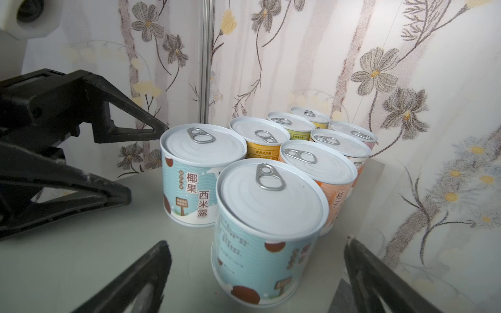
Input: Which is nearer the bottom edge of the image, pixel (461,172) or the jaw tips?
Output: The jaw tips
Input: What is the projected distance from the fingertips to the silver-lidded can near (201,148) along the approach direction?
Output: Around 7.5 cm
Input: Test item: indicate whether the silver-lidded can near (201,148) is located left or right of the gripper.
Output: Left
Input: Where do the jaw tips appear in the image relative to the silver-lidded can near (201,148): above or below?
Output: Below
